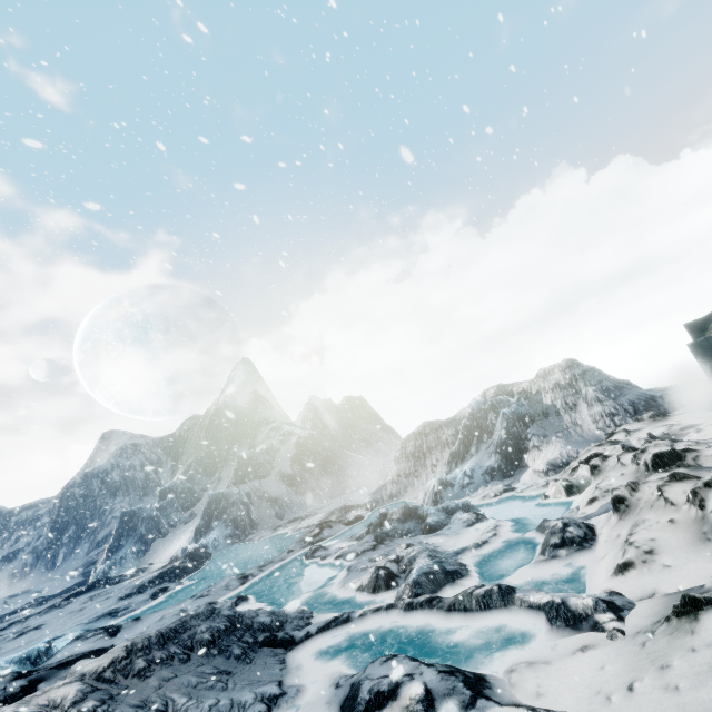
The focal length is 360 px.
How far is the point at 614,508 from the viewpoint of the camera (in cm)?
891

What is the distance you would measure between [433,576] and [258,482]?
4353 cm

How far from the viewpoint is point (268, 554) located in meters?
25.2

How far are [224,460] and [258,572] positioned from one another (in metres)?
47.5

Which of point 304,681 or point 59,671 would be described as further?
point 59,671

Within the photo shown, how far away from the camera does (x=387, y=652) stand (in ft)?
24.6

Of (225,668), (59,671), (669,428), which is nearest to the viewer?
(225,668)

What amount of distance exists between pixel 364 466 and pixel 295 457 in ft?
35.0

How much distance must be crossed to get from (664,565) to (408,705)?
4805 millimetres

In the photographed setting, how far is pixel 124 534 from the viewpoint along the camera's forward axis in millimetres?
45344

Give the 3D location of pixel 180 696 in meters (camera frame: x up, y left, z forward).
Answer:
(-6.48, 3.33, 6.77)

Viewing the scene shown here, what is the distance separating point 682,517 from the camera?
6703 millimetres

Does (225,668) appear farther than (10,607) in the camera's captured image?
No

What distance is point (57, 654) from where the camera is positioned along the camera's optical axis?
533 inches

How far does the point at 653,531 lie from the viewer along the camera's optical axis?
22.7ft

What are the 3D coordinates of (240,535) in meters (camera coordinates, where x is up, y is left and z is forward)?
(-19.34, 12.39, 38.31)

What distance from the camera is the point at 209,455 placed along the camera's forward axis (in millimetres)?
62875

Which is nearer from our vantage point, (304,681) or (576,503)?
(304,681)

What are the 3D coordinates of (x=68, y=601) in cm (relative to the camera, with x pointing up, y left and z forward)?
(-2051, 2405, 2977)

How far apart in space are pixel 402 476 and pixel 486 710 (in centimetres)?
2597

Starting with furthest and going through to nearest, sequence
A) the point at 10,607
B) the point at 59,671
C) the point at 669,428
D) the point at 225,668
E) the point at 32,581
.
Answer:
1. the point at 32,581
2. the point at 10,607
3. the point at 669,428
4. the point at 59,671
5. the point at 225,668

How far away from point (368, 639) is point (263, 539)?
94.6 feet

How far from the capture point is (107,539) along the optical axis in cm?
6819
